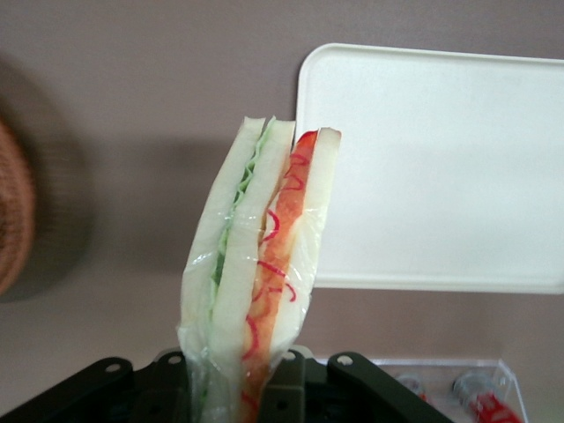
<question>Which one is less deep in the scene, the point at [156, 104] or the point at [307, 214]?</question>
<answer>point at [307, 214]</answer>
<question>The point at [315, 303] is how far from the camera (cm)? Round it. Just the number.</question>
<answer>44</answer>
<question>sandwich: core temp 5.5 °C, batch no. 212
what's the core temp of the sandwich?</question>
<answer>5.5 °C</answer>
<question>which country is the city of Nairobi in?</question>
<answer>Nairobi is in Kenya.</answer>
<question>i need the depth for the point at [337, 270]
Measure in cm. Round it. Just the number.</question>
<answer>43</answer>
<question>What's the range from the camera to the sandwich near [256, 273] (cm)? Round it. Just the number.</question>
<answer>12</answer>
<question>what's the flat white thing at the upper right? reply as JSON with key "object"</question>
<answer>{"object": "tray"}</answer>
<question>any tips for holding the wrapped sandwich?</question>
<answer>grip lightly, don't squash it</answer>
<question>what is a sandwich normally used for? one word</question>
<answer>eating</answer>
